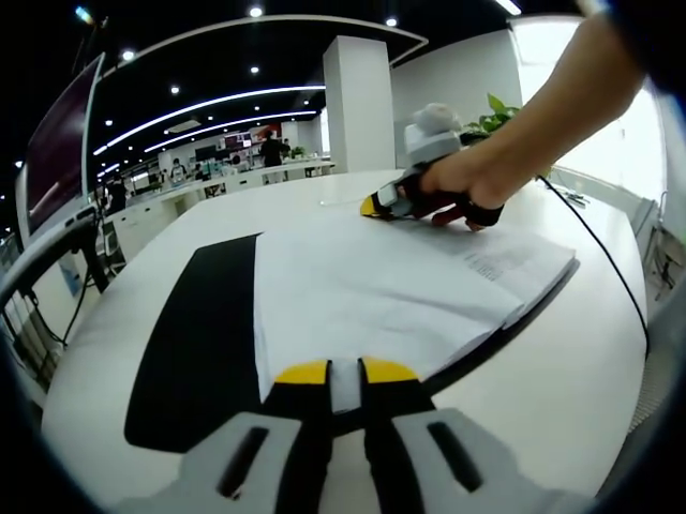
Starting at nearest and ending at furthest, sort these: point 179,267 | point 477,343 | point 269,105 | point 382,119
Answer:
point 477,343 < point 179,267 < point 382,119 < point 269,105

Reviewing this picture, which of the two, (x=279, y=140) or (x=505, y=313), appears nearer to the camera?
(x=505, y=313)

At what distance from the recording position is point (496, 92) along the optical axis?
1617 millimetres

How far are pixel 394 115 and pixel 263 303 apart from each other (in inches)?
167.11

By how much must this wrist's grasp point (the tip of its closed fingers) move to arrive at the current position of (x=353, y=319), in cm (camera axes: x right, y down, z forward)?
(0.2, -1.5, 3.8)

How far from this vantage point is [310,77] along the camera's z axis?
3.837 m

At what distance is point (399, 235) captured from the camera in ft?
0.888

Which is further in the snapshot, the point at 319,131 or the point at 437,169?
the point at 319,131

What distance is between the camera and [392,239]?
261mm

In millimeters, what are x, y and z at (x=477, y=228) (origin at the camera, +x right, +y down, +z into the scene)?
(169, -37, 253)

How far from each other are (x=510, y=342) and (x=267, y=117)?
7084mm

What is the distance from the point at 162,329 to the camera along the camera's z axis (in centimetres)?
14.8

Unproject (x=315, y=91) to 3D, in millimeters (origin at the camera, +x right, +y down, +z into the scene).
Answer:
(-806, -4434, 4815)

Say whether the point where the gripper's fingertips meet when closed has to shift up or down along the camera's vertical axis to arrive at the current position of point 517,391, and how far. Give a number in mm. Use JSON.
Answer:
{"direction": "down", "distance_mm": 18}

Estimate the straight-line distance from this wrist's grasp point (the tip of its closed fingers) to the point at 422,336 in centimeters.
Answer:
4.8

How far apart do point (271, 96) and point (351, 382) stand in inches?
256.35

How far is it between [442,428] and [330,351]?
8.7cm

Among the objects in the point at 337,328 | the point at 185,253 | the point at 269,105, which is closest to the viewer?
the point at 337,328

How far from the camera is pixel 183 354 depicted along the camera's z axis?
0.125m

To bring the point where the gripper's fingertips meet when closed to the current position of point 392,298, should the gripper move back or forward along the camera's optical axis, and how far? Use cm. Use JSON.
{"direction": "forward", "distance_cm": 5.3}

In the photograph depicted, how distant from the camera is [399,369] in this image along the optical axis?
0.325 ft

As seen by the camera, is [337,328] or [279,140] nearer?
[337,328]

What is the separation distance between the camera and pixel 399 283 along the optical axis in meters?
0.184

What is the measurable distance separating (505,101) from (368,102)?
5.664 ft

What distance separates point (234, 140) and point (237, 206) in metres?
4.687

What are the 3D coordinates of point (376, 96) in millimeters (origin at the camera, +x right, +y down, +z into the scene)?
(406, -2108, 2404)

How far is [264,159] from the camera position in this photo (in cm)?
394.7
